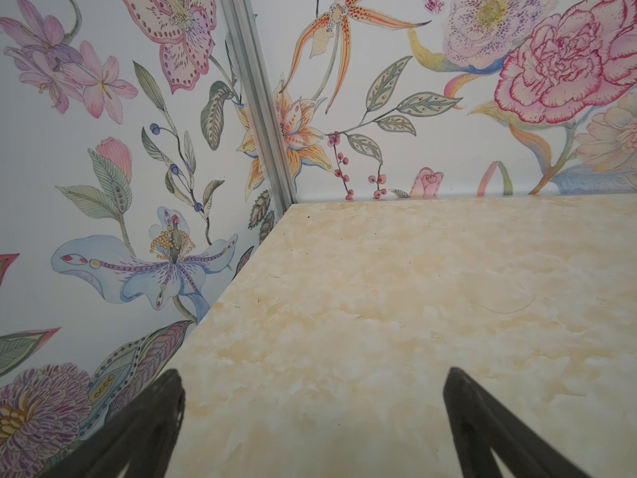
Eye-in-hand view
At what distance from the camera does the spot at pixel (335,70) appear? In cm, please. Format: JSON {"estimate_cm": 43.1}
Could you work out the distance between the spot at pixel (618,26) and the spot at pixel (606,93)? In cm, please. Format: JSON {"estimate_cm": 6.8}
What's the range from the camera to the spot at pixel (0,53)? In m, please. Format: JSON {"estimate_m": 0.197}
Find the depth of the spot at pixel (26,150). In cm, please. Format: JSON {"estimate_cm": 21.6}
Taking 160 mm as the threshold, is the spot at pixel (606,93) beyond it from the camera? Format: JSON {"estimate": true}
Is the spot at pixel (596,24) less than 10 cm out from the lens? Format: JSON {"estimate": false}
